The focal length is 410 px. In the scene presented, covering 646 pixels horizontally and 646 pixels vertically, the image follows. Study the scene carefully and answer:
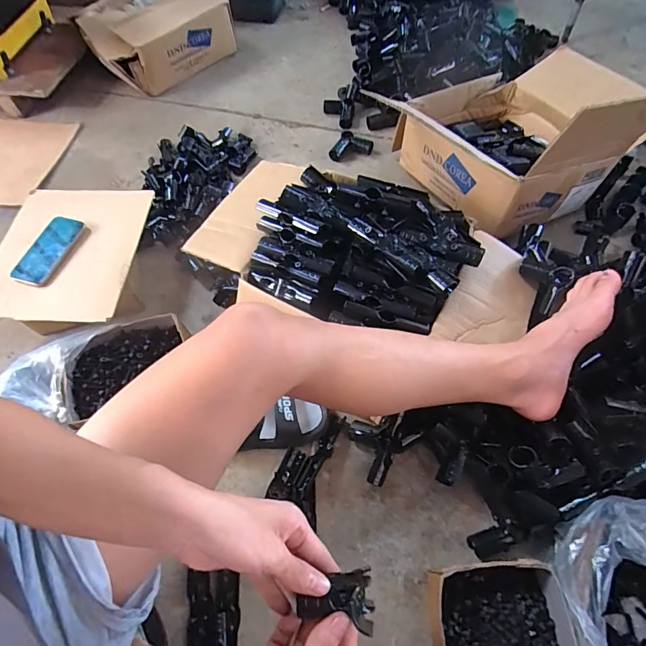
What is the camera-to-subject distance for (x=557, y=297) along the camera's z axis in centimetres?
65.1

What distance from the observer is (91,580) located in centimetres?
38.9

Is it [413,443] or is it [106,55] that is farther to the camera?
[106,55]

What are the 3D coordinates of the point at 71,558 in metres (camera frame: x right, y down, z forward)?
(-0.240, 0.225, 0.391)

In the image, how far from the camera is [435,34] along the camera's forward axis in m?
1.03

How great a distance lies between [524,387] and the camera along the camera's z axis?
0.56 metres

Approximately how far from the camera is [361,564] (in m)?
0.59

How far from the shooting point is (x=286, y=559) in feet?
1.07

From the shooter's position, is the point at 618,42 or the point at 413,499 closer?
the point at 413,499

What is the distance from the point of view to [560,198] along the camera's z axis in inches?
31.44

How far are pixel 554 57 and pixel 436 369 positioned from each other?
861 millimetres

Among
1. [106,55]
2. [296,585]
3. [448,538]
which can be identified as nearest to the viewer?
[296,585]

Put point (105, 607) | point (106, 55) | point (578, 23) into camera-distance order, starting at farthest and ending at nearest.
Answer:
point (578, 23) > point (106, 55) > point (105, 607)

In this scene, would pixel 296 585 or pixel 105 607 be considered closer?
pixel 296 585

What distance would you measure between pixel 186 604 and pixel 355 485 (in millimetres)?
286

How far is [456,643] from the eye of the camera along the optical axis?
1.663 feet

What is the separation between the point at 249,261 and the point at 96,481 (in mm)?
439

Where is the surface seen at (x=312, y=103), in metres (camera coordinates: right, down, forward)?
(-0.029, -0.607, 1.134)

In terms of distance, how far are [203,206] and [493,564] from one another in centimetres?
81.1

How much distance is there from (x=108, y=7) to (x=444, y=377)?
1.48m

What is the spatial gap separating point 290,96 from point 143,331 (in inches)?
32.65

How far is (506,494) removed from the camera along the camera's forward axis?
575 mm

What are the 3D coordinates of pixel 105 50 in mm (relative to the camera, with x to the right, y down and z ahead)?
(-605, -757, 1142)
